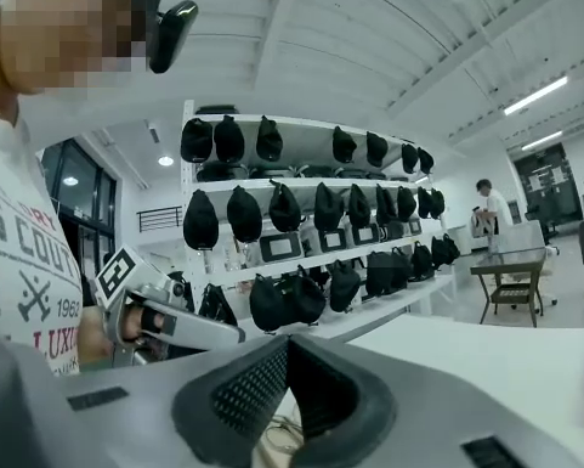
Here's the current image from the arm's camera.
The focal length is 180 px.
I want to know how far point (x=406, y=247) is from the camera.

117.0 cm.

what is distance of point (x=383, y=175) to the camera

148.4 cm.

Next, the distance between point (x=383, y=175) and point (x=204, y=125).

141.5 cm.

